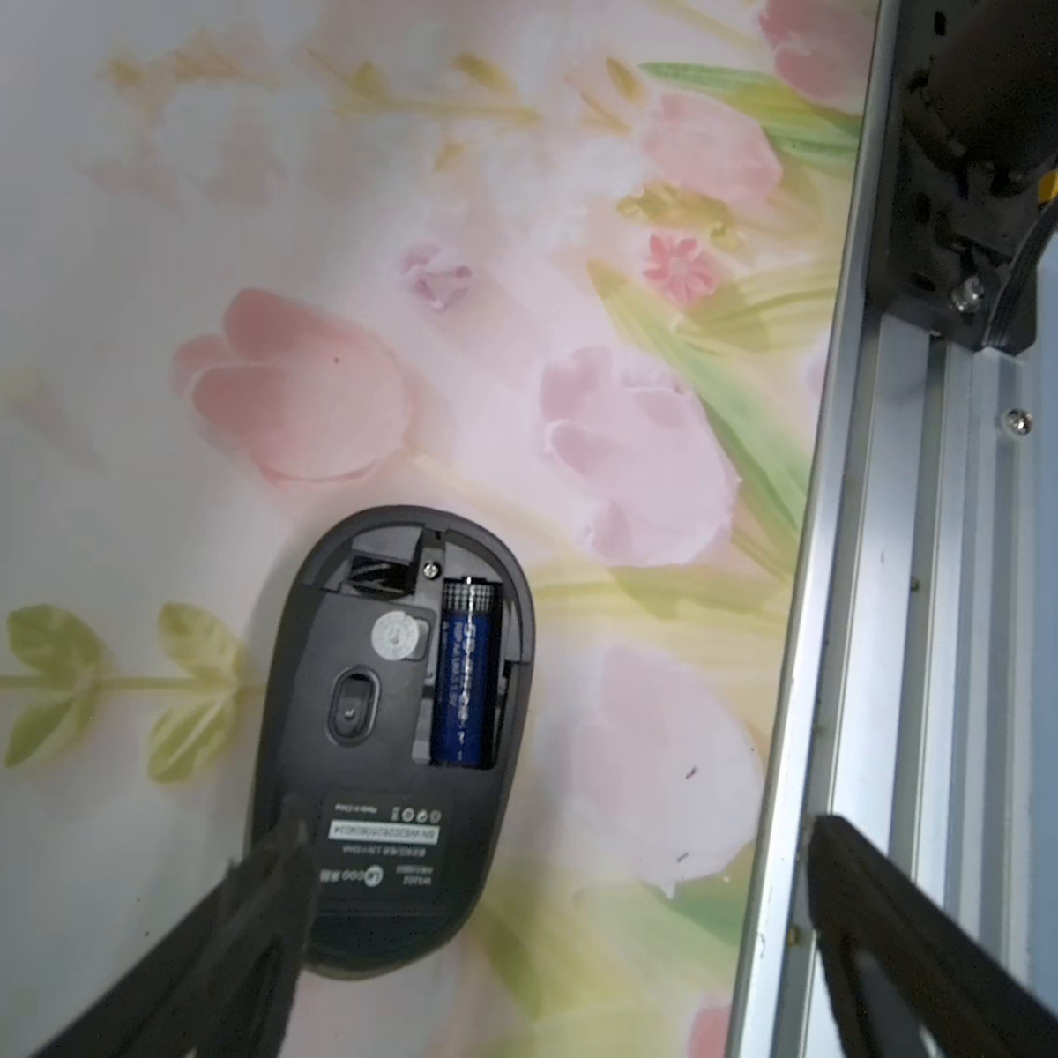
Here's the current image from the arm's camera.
Input: Measured side to side, is the black oval mouse larger than 0.1 metres?
Output: No
Input: Estimate depth: the blue battery.
Output: 0.141 metres
